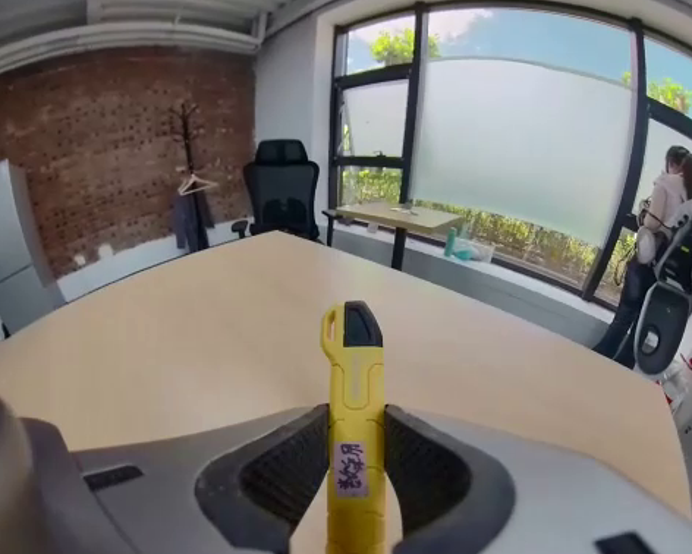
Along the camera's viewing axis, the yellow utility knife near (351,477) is 8.1cm out.
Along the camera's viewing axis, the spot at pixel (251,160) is 278.0cm out.
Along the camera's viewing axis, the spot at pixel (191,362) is 23.0cm out.
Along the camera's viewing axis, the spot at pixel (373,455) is 8.5cm out.
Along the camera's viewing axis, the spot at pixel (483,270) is 157.5cm out.
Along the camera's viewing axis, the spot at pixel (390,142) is 197.5cm out.
